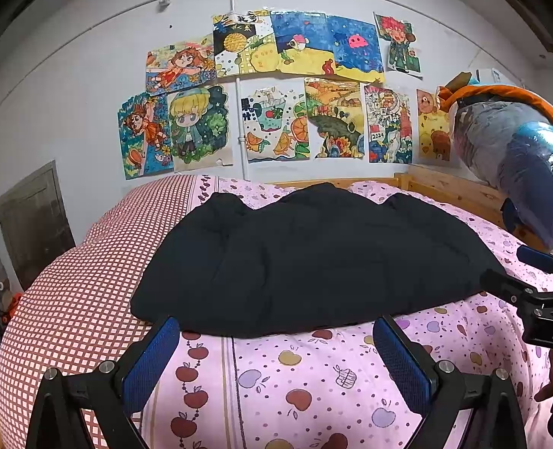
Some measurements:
How far does the pink apple-print cover at (x=299, y=396) lie from the point of view of this shot? -> 14.2 cm
Which of the large black garment at (x=310, y=259) and point (x=153, y=223) is the camera farther from? -> point (x=153, y=223)
Camera-to-point (x=420, y=314) range? -> 22.5 cm
